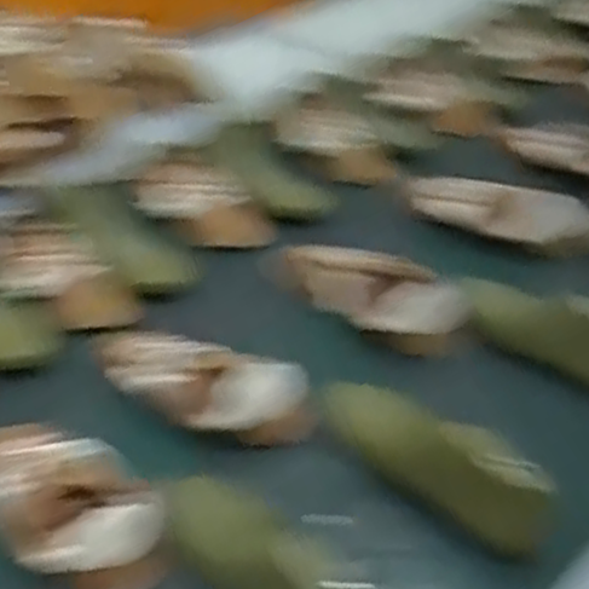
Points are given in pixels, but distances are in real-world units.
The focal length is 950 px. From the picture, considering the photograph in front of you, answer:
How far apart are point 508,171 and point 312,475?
2.212 feet

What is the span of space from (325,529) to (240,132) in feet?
2.163

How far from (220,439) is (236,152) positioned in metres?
0.527

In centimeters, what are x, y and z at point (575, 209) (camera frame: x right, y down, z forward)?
(34.8, -10.5, 117.0)

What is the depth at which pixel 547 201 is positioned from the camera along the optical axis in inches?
46.68

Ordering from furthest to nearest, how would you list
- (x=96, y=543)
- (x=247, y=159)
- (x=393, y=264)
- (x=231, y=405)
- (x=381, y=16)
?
1. (x=381, y=16)
2. (x=247, y=159)
3. (x=393, y=264)
4. (x=231, y=405)
5. (x=96, y=543)

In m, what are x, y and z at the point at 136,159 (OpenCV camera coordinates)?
(-0.206, -0.176, 1.220)

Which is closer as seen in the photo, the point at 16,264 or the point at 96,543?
the point at 96,543

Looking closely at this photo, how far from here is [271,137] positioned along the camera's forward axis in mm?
1338

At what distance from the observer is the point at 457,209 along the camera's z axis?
1222 mm

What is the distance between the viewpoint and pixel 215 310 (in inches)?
47.63

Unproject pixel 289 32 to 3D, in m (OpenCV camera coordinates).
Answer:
(-0.009, -0.477, 1.696)

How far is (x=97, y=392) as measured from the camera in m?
1.038

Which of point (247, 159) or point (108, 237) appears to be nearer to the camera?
point (108, 237)

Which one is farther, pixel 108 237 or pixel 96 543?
pixel 108 237

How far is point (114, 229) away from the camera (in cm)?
121.2

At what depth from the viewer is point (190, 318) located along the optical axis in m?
1.216

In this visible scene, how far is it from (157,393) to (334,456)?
17.8cm

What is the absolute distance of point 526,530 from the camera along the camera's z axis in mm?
784

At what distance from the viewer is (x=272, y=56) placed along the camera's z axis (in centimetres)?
171.5

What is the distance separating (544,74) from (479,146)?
13.87 inches

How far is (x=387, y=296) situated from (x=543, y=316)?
0.552 ft

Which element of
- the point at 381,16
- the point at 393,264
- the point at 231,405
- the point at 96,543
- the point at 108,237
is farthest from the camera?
the point at 381,16
